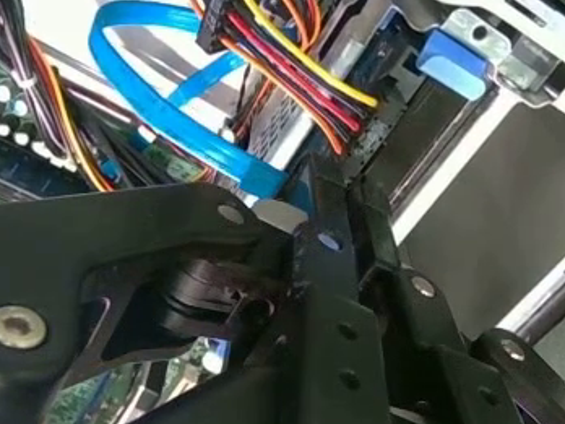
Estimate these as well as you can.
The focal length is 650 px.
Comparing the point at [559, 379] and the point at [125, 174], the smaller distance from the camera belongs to the point at [559, 379].
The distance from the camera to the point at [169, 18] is 7 inches.
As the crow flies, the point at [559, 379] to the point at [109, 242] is 3 inches.
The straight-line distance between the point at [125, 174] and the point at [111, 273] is 7 inches.
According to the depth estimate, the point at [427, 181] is 7 inches from the camera.
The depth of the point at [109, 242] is 4 inches.
